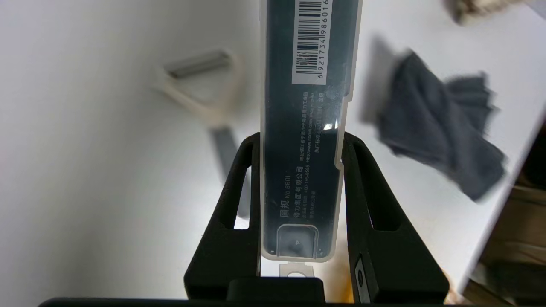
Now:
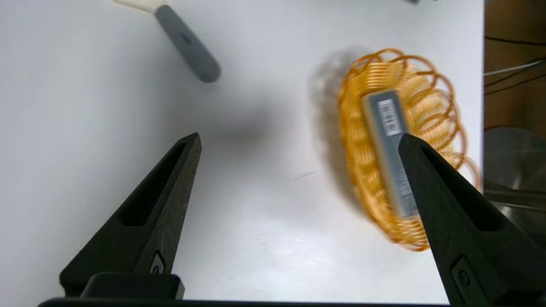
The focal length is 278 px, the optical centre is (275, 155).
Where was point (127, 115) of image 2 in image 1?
[136, 216]
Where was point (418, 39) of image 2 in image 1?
[439, 208]
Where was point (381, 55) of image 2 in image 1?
hidden
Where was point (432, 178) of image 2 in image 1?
on the gripper
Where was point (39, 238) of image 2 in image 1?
out of view
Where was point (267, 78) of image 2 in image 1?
hidden
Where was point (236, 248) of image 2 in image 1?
out of view
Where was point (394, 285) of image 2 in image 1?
out of view
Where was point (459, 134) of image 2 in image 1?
out of view
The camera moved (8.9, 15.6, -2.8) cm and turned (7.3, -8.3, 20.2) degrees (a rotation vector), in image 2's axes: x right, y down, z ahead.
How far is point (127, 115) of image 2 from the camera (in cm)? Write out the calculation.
Match in image 1: (136, 216)
Lens distortion: small
With the camera's turn undone = (136, 216) rotated by (-7.3, 8.3, -20.2) degrees = (212, 287)
Parallax in y = 287 - 115 = 172 px
Pixels from centre = 287 - 155 = 132 px
Depth = (focal length * move down - pixels from centre * move ahead) / parallax = (278 * 15.6 - 132 * (-2.8)) / 172 = (4336.8 - (-369.6)) / 172 = 4706.4 / 172 = 27.4 cm
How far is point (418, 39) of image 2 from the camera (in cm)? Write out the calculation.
Match in image 1: (439, 208)
Lens distortion: small
With the camera's turn undone = (439, 208) rotated by (-7.3, 8.3, -20.2) degrees = (519, 177)
Parallax in y = 177 - 39 = 138 px
Pixels from centre = 177 - 155 = 22 px
Depth = (focal length * move down - pixels from centre * move ahead) / parallax = (278 * 15.6 - 22 * (-2.8)) / 138 = (4336.8 - (-61.6)) / 138 = 4398.4 / 138 = 31.9 cm
